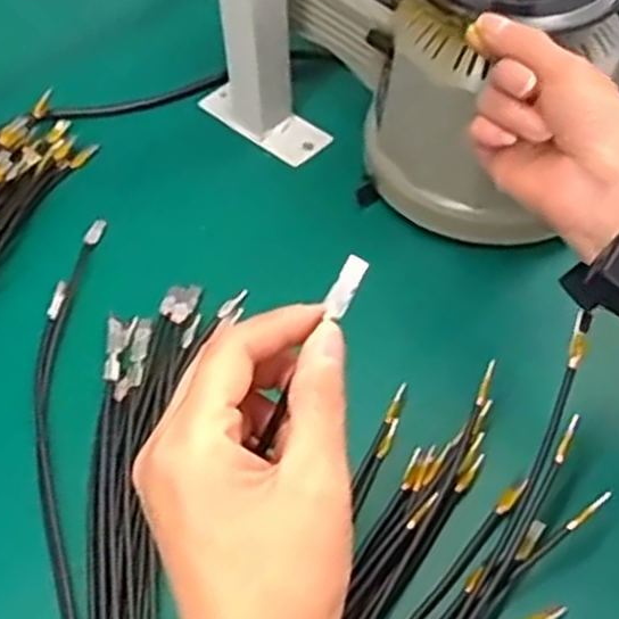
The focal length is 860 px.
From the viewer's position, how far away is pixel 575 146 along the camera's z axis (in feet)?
1.263

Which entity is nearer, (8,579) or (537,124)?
(537,124)

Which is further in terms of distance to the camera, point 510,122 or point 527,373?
point 527,373

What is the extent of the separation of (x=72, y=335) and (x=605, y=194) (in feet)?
0.990

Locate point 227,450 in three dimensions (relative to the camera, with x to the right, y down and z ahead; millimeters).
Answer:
(-24, 42, 258)

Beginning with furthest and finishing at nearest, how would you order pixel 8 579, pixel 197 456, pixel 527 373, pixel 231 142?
pixel 231 142, pixel 527 373, pixel 8 579, pixel 197 456

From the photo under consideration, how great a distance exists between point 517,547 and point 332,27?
341 millimetres

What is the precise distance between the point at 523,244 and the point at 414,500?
17.9 cm

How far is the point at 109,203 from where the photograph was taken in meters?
0.562

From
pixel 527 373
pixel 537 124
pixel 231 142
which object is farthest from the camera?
pixel 231 142

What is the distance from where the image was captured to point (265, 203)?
564 mm

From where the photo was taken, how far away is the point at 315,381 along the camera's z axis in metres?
0.279

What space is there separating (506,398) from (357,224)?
0.142 meters

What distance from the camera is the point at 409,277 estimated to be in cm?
52.5

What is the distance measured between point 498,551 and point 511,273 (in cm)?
17.4

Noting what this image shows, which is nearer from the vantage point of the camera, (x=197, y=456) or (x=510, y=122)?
(x=197, y=456)

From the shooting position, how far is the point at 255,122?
594 mm

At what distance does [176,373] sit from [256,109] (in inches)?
8.19

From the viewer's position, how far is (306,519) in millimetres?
257

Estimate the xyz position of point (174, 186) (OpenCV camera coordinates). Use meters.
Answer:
(-0.090, -0.083, 0.579)

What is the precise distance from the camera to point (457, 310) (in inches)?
20.46

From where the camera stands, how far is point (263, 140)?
0.599 meters

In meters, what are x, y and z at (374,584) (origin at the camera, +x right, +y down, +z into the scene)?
(0.030, 0.125, 0.396)
